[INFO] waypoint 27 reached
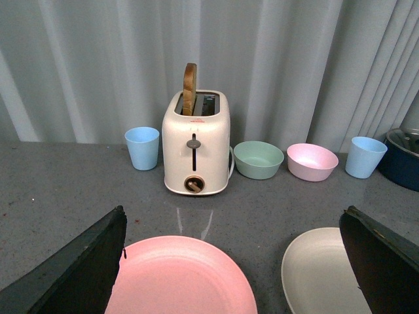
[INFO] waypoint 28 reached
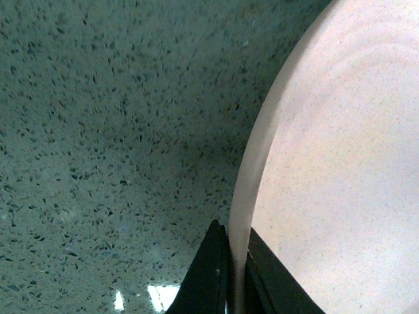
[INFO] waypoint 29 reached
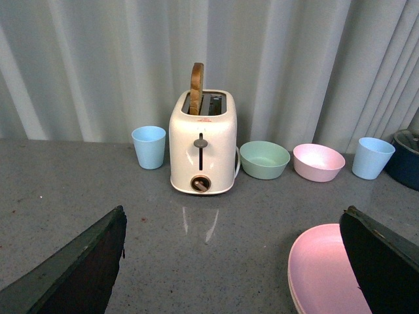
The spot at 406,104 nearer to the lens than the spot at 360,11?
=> no
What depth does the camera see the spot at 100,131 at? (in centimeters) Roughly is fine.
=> About 73 centimetres.
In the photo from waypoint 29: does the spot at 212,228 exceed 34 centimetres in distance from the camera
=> yes
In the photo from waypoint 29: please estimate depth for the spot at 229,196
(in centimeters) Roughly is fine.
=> Roughly 56 centimetres.
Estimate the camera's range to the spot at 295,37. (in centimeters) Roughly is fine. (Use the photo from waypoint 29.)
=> Looks like 60 centimetres.
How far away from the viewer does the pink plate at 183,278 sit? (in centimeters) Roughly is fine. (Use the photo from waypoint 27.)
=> It's about 39 centimetres away.
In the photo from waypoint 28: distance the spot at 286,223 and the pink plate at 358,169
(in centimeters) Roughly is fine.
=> Around 4 centimetres.
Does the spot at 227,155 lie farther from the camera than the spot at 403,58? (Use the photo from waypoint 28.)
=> yes
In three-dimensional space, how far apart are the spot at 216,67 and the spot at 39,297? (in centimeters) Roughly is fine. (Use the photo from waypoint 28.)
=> approx 14 centimetres
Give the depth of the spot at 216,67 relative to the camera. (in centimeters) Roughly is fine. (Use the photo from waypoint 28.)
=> Roughly 16 centimetres.
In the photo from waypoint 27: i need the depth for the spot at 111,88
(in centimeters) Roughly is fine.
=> The camera is 66 centimetres from the spot at 111,88.
